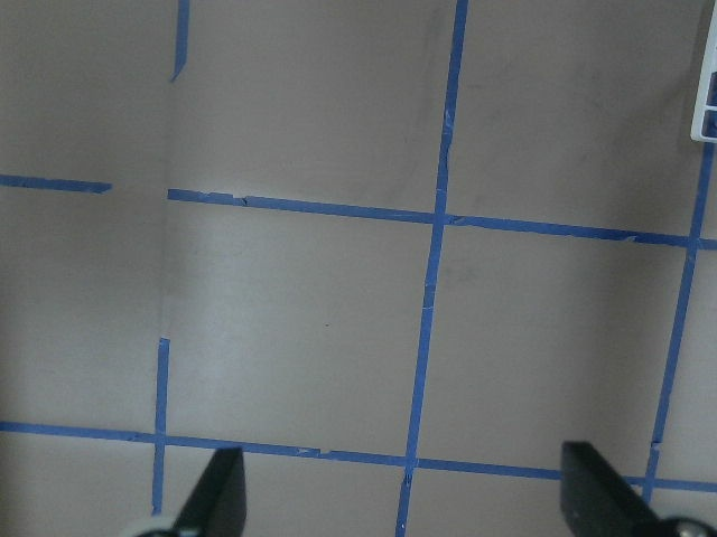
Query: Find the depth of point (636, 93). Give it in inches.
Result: Looks like 18.3 in.
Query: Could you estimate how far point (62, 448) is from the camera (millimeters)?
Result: The depth is 510 mm.
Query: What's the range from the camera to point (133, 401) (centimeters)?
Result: I'd estimate 50.4 cm.
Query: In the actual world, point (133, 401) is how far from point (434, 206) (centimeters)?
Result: It comes to 34.2 cm.
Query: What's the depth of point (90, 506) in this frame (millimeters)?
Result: Approximately 518 mm.
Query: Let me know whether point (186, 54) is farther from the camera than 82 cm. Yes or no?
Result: No
